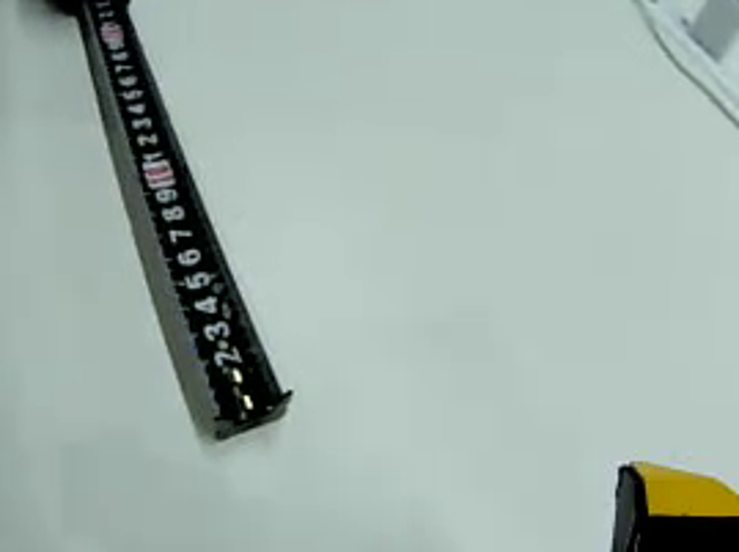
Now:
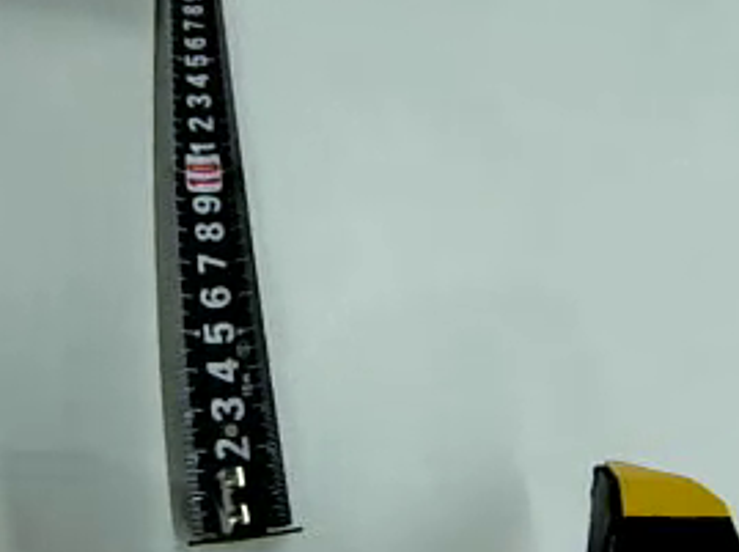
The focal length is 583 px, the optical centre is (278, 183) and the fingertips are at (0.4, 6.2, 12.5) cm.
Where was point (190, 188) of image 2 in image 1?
[152, 186]
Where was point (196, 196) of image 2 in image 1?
[157, 190]
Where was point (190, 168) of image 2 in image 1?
[148, 172]
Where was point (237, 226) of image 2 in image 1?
[193, 206]
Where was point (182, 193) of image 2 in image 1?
[148, 193]
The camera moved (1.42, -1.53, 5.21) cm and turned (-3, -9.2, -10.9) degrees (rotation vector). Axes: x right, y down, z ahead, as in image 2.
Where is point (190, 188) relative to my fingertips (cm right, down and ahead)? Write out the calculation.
Same point in image 1: (152, 186)
Lens distortion: small
Without the rotation = (152, 186) rotated by (3, 9.2, 10.9) degrees = (251, 141)
Parallax in x = 251 − 190 = 61 px
Pixels from centre = 251 − 278 = -27 px
Depth = (focal length × move right − pixels from centre × move ahead) / parallax = (583 × 1.42 − (-27) × 5.21) / 61 = (827.86 − (-140.67)) / 61 = 968.53 / 61 = 15.9 cm
Right of the camera = (x − centre x) × depth / focal length = (190 − 278) × 15.9 / 583 = -2.4 cm
Down from the camera = (y − centre y) × depth / focal length = (188 − 183) × 15.9 / 583 = 0.1 cm
From the fingertips = (right, down, depth) − fingertips = (-2.4, 0.1, 15.9) − (0.4, 6.2, 12.5) = (-2.8, -6.1, 3.4) cm
Is that point where the fingertips would close? no
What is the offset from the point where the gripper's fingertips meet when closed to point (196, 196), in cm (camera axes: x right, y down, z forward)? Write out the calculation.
Same point in image 1: (157, 190)
Lens distortion: small
Without the rotation = (157, 190) rotated by (3, 9.2, 10.9) degrees = (255, 146)
Parallax in x = 255 − 196 = 59 px
Pixels from centre = 255 − 278 = -23 px
Depth = (focal length × move right − pixels from centre × move ahead) / parallax = (583 × 1.42 − (-23) × 5.21) / 59 = (827.86 − (-119.83)) / 59 = 947.69 / 59 = 16.1 cm
Right of the camera = (x − centre x) × depth / focal length = (196 − 278) × 16.1 / 583 = -2.3 cm
Down from the camera = (y − centre y) × depth / focal length = (196 − 183) × 16.1 / 583 = 0.4 cm
From the fingertips = (right, down, depth) − fingertips = (-2.3, 0.4, 16.1) − (0.4, 6.2, 12.5) = (-2.7, -5.8, 3.6) cm
Is that point where the fingertips would close? no
